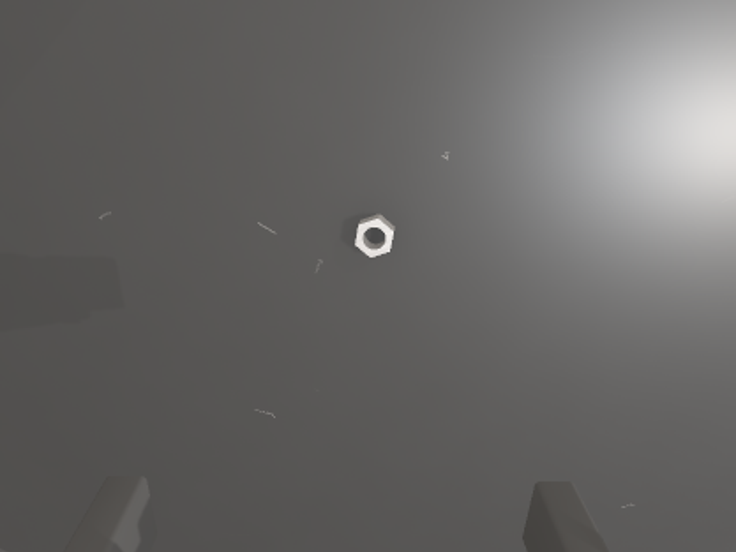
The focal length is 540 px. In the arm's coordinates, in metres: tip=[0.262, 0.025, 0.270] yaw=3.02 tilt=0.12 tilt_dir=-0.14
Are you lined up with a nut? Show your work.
Nut: at (368, 244)
Going straight down, the gripper lands at: (387, 264)
Gap right in the picture ≈ -0.012 m
Gap up in the picture ≈ 0.013 m
Picture right, in the arm's axes = (cos(yaw), sin(yaw)) = (cos(3.02), sin(3.02)) = (-0.993, 0.121)
Picture up, in the arm's axes = (-sin(yaw), cos(yaw)) = (-0.121, -0.993)
Move = gap right · picture right + gap up · picture up = -0.012 · (-0.993, 0.121) + 0.013 · (-0.121, -0.993) = (0.010, -0.014) m
Target = tip + move = (0.262, 0.025) + (0.010, -0.014) = (0.272, 0.011) m
Length of the move = √(0.010² + (-0.014)²) = 0.017 m
Lined up (within 0.02 m)? 0.017 < 0.02, so yes
